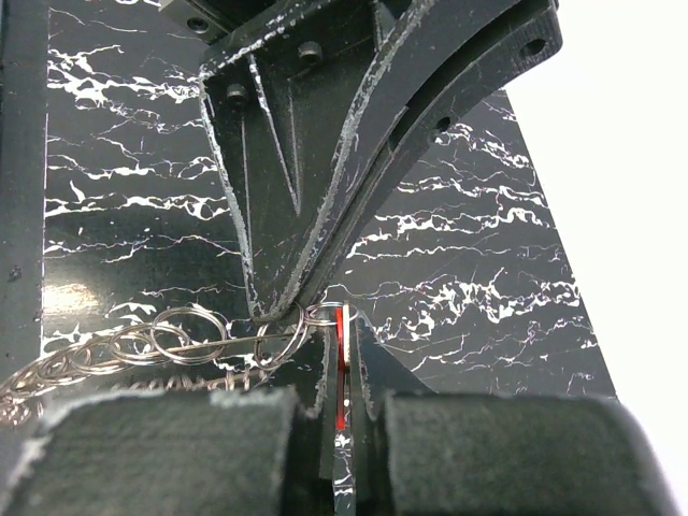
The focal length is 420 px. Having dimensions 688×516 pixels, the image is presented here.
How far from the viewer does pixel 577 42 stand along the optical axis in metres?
0.658

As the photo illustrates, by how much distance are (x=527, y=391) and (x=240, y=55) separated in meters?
0.544

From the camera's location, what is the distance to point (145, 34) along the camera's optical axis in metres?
0.473

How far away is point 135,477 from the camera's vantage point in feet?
0.099

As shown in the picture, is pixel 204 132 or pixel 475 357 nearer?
pixel 204 132

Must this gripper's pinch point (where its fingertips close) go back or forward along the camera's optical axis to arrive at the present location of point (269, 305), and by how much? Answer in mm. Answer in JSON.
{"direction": "back", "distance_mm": 19}

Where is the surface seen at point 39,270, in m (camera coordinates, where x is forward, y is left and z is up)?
(0.351, 0.261, -0.007)

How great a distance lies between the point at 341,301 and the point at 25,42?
1.344 feet

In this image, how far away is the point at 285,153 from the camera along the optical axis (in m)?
0.127

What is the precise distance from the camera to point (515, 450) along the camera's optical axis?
31mm

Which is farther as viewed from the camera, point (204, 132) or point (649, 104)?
point (649, 104)

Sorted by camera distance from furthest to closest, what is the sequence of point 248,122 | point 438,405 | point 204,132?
point 204,132 > point 248,122 > point 438,405

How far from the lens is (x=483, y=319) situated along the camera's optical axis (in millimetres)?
550

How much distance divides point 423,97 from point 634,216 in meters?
0.611

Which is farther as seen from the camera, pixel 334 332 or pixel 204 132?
pixel 204 132

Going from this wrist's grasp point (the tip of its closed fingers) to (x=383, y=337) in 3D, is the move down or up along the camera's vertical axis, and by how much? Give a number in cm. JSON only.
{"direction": "down", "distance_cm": 6.4}

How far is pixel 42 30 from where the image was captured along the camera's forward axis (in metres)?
0.423

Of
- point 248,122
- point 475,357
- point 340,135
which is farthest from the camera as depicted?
point 475,357

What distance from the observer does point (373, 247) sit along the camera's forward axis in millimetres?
511

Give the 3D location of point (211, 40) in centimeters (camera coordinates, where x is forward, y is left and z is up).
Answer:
(13.0, 4.3, 6.9)

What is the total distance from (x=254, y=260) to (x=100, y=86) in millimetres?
411

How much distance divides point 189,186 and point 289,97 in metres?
0.338

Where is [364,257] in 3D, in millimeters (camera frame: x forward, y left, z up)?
(500, -20, 6)

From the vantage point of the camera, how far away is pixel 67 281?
35.4cm

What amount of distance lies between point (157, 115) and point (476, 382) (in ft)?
1.552

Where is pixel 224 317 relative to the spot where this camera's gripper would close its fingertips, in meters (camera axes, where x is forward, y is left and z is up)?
(0.252, 0.117, -0.033)

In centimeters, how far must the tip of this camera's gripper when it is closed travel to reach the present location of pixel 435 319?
38.5
